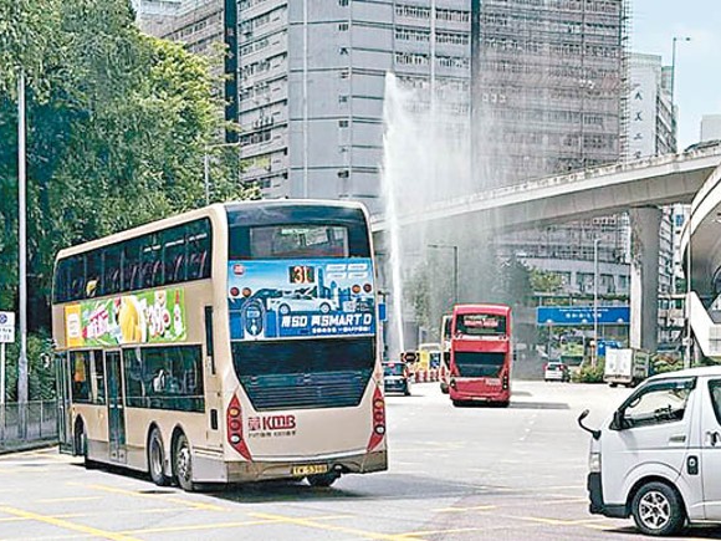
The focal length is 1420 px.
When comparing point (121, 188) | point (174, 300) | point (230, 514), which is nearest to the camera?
point (230, 514)

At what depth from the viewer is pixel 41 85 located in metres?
38.4

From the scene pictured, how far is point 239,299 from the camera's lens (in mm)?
19097

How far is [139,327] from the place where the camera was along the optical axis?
73.0ft

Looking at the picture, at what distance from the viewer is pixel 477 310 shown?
53.6 metres

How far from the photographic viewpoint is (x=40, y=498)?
66.3 ft

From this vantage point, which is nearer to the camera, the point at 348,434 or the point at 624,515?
the point at 624,515

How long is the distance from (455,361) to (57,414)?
26.7 m

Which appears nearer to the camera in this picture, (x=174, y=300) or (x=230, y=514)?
(x=230, y=514)

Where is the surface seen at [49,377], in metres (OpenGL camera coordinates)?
(-9.71, -3.33, -44.24)

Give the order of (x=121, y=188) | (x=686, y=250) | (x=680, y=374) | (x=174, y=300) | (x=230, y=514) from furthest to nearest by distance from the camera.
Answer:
(x=686, y=250)
(x=121, y=188)
(x=174, y=300)
(x=230, y=514)
(x=680, y=374)

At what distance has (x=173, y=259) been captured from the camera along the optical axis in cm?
2074

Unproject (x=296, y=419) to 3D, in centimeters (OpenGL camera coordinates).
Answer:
(-87, -202, -1924)

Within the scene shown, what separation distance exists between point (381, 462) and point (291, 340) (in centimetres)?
216

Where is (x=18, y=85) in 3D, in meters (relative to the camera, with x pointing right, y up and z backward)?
(-8.62, 4.66, -35.71)

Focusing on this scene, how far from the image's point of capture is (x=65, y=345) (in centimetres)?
2687

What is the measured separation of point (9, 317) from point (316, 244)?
16.9m

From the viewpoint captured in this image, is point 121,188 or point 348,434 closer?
point 348,434

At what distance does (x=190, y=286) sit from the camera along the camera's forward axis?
20.0m

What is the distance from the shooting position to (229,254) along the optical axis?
19.2 m

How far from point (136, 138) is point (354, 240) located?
25165 millimetres

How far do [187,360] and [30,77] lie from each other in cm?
1827

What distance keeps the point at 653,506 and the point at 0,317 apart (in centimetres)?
2294
